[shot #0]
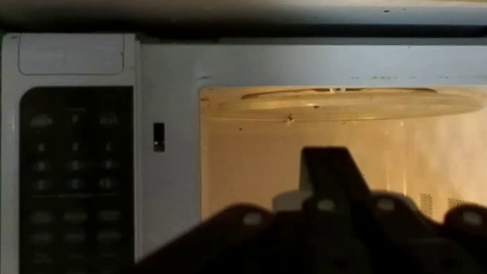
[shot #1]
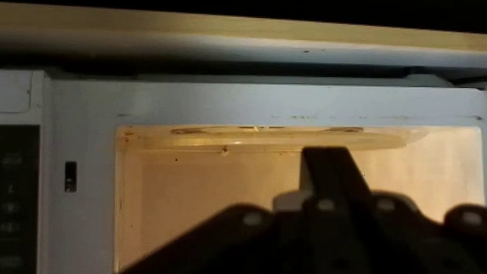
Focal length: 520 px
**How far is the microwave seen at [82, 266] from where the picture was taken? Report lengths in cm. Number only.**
39.1

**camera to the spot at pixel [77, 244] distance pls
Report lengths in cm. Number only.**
39.2

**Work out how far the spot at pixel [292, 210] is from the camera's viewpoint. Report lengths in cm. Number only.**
13.5

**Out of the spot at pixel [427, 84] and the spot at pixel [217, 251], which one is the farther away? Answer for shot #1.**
spot at pixel [427, 84]

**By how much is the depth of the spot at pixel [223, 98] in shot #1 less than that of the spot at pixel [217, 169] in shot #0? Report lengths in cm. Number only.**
29.2

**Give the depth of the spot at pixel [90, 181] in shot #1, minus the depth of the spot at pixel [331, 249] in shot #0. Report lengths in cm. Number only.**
29.6

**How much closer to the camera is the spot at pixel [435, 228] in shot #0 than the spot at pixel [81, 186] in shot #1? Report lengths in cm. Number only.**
27.1

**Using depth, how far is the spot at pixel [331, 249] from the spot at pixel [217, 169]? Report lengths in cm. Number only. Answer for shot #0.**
61.7

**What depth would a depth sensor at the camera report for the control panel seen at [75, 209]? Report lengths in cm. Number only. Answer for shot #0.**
37.1

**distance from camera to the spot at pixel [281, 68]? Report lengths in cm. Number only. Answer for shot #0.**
42.8

